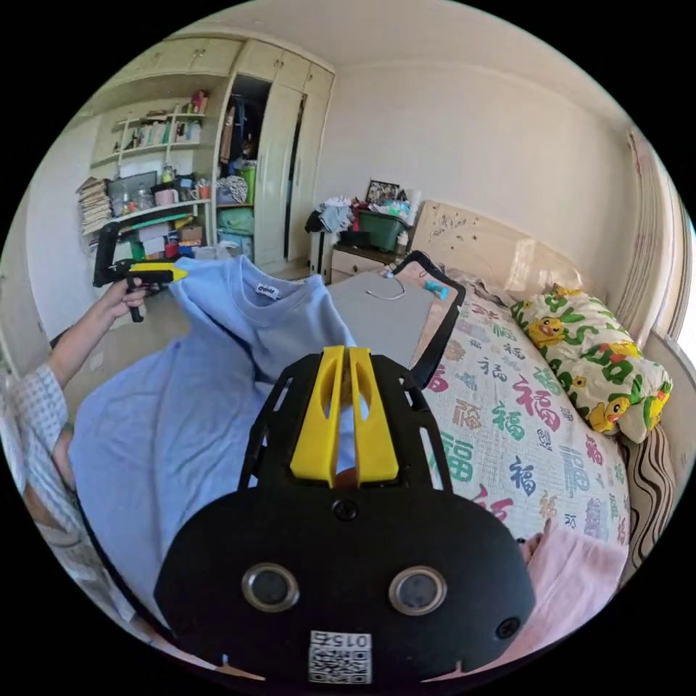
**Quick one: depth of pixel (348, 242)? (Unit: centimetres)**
Roughly 165.2 cm.

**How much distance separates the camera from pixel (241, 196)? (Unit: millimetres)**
Approximately 1471 mm.

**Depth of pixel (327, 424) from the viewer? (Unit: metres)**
It's about 0.074 m away.

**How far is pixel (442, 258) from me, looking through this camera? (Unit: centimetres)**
Somewhere near 156.6 cm.

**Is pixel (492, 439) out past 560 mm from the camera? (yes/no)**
no

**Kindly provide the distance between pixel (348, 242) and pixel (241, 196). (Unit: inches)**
Somewhere around 45.5 in.

